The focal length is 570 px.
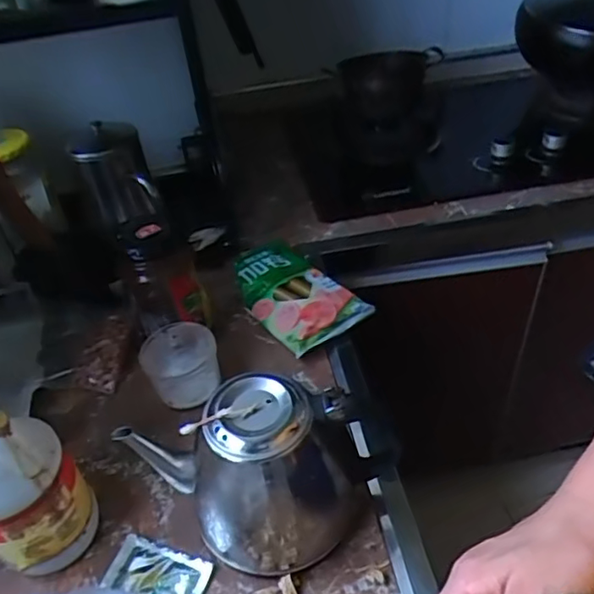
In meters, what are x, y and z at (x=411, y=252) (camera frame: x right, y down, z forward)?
(0.172, -0.067, 0.853)

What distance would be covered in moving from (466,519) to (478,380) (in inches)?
17.20

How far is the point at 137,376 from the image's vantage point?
0.675 m

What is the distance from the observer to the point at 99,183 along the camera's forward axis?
2.477 ft

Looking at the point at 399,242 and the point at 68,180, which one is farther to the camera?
the point at 399,242

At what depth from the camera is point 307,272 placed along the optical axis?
729 millimetres

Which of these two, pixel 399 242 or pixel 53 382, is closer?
pixel 53 382

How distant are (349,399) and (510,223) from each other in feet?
1.744

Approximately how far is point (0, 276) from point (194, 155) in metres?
0.335

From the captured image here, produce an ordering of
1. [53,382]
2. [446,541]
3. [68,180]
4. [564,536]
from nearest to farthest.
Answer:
[564,536] < [53,382] < [68,180] < [446,541]

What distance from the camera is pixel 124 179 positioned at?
74.9cm

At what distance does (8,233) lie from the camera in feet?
2.262

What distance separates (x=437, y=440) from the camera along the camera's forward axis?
1089 mm

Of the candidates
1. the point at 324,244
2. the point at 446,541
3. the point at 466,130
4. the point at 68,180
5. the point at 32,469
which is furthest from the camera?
the point at 446,541

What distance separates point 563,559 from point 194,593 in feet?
1.043

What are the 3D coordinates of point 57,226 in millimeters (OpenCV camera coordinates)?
(-300, -88, 711)

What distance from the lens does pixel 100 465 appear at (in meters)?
0.585

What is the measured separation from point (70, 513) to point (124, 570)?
2.81 inches

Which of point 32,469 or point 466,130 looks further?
point 466,130

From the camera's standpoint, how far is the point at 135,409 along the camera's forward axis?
0.655 metres

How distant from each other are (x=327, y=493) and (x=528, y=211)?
57.0 cm

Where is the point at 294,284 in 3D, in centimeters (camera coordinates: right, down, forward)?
(-0.4, -1.5, 71.6)

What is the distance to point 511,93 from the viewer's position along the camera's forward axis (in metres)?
1.150
